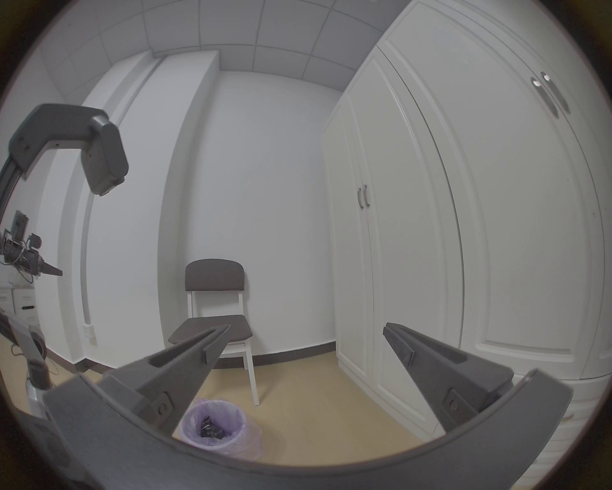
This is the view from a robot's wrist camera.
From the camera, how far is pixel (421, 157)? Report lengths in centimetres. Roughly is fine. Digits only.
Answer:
42
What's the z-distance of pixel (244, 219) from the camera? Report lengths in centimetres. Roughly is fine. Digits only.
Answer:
113
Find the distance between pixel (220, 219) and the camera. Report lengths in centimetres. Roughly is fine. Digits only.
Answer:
108
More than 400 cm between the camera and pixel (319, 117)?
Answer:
Nope.
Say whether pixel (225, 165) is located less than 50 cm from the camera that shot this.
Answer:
Nope.
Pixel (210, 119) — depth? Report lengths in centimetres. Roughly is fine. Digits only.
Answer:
112
